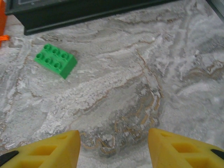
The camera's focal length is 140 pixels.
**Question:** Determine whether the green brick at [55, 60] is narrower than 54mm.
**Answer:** yes

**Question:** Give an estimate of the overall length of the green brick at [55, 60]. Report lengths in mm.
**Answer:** about 51mm

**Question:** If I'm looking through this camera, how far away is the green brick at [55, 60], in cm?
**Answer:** about 18.4cm

